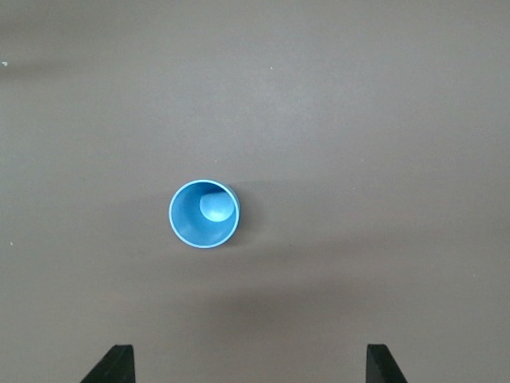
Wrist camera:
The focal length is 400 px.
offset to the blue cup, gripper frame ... left by 9 cm, up by 2 cm and forward by 39 cm
